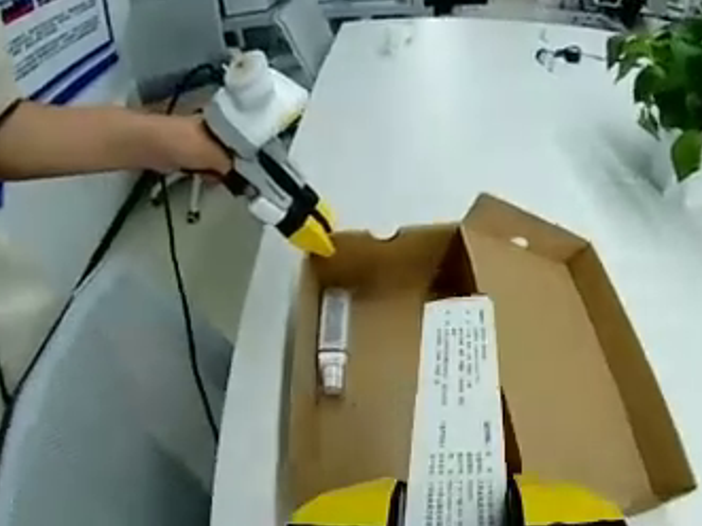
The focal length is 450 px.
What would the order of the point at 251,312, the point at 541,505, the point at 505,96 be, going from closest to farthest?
the point at 541,505 < the point at 251,312 < the point at 505,96

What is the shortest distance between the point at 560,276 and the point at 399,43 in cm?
91.1

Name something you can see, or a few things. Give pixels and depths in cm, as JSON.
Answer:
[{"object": "small white tube", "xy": [336, 340], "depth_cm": 42.1}, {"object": "long white printed carton", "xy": [457, 442], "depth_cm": 11.2}, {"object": "shoe box", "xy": [582, 367], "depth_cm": 35.5}]

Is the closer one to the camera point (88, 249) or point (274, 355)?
point (274, 355)

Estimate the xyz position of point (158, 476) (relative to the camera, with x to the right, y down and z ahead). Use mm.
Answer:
(-188, 187, 352)

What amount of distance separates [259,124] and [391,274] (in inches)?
8.19

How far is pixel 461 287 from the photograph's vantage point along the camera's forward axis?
0.416 meters

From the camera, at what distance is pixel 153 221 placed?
6.684 ft

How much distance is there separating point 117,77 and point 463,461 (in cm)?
237.9

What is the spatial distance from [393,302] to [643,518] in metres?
0.333

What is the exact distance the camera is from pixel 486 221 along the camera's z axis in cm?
43.2

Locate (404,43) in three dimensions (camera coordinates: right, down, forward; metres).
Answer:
(0.117, -0.598, 1.111)

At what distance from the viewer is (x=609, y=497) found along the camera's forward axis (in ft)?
0.838

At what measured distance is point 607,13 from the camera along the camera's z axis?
406.5 cm

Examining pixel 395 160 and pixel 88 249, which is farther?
pixel 88 249

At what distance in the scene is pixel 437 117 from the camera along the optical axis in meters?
0.812

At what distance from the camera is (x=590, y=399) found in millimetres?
330

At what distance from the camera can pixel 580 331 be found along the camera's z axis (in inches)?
15.41
